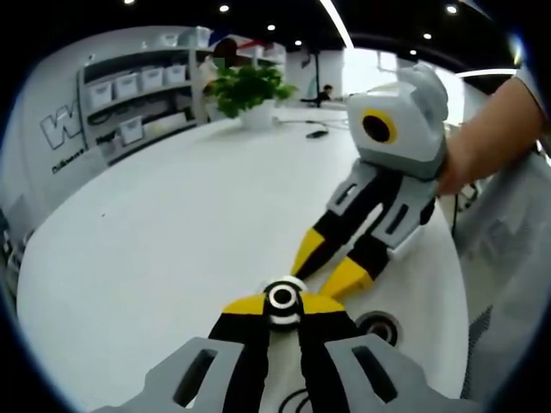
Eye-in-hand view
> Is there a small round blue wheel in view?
nope
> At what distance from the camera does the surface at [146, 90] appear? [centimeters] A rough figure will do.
126
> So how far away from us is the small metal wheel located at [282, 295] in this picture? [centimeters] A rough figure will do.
12
